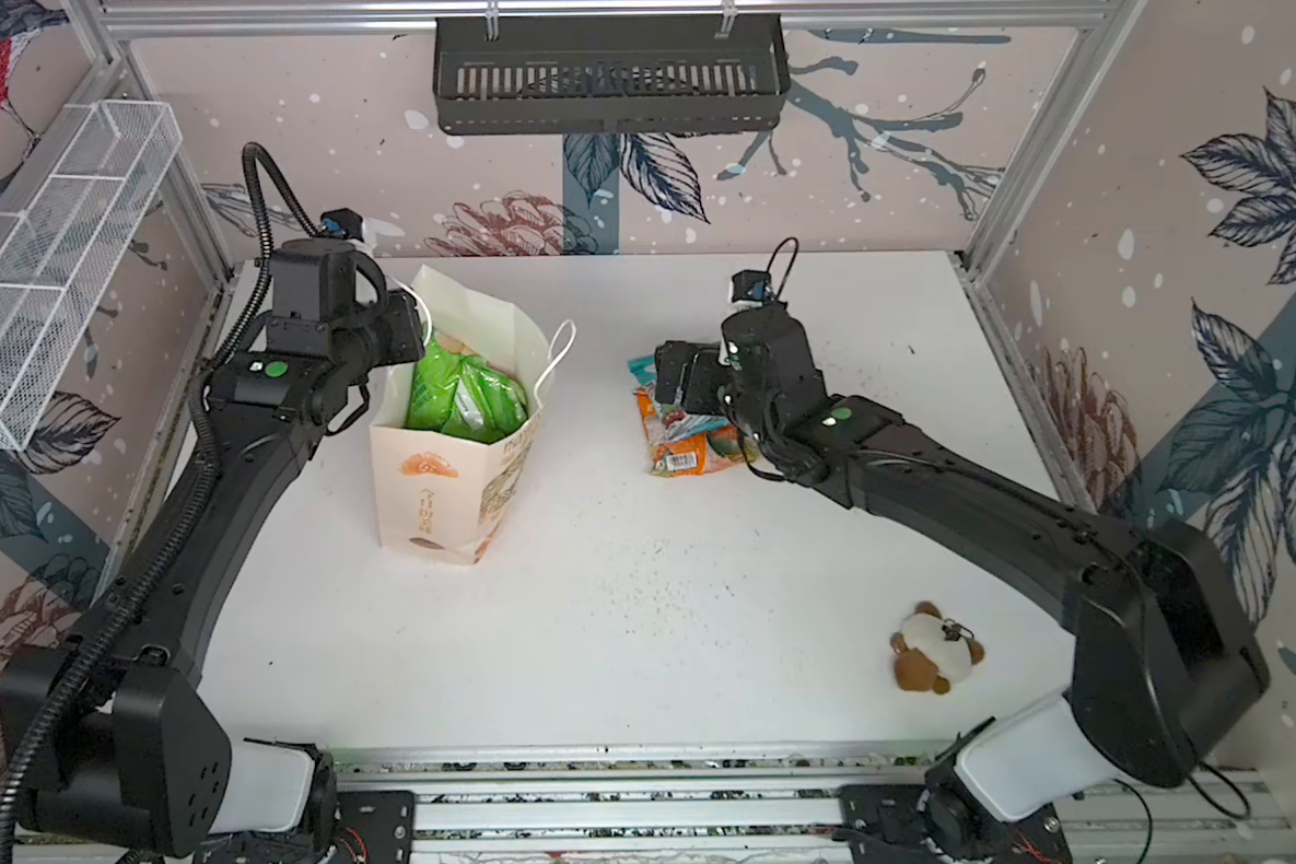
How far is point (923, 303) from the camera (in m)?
1.18
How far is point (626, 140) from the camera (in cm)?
111.8
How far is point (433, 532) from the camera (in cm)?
85.6
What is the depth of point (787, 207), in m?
1.21
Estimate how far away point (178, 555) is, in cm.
45.7
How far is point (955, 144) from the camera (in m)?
1.11
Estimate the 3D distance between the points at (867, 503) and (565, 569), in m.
0.41
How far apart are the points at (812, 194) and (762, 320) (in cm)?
59.5
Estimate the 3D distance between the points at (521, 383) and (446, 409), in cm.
8.9
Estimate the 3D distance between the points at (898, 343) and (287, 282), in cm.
86.8
